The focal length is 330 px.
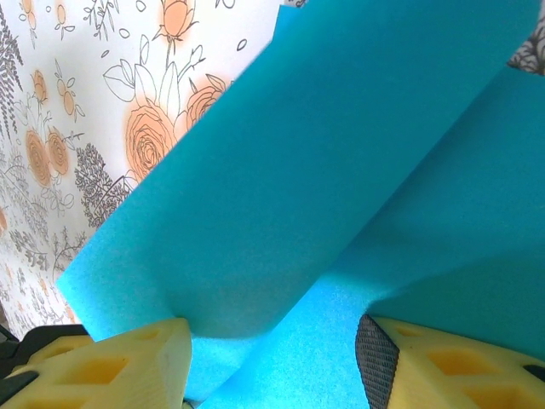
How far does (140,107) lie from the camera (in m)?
0.14

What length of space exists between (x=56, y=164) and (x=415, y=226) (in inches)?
8.74

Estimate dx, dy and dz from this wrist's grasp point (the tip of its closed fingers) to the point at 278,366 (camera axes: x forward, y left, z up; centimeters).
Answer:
(1.6, 0.0, -1.8)

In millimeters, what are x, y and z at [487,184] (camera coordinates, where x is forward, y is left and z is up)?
(64, -41, 4)

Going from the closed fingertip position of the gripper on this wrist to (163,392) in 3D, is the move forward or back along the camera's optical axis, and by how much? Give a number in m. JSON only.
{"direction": "back", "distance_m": 0.023}

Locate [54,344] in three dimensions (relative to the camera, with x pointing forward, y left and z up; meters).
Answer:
(0.135, 0.091, -0.058)

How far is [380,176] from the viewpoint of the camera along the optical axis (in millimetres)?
69

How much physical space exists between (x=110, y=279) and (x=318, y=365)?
0.212 feet

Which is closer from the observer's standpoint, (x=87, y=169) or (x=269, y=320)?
(x=269, y=320)

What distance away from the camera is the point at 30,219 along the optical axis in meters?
0.28

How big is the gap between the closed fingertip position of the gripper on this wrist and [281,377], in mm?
28

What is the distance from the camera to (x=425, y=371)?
6.1cm

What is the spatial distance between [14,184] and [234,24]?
0.956ft

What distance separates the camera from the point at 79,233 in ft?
0.70

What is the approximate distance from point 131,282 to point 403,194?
7.0cm

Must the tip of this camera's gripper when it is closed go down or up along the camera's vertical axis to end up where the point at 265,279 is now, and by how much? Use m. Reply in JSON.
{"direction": "up", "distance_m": 0.017}

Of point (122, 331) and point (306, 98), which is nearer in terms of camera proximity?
point (306, 98)

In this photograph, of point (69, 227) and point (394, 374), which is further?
point (69, 227)

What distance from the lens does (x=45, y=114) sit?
20.2 cm

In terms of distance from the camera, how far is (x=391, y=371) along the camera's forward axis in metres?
0.07

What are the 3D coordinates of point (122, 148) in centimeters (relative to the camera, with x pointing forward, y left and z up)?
(15.3, 7.1, 2.6)

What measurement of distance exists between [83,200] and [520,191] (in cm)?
21.0

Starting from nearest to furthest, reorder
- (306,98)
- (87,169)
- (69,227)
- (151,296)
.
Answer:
(306,98) < (151,296) < (87,169) < (69,227)

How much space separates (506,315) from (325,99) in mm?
58

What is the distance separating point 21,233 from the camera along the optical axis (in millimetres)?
312

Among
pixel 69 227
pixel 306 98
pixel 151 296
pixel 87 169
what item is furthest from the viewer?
pixel 69 227

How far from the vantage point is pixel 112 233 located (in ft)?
0.27
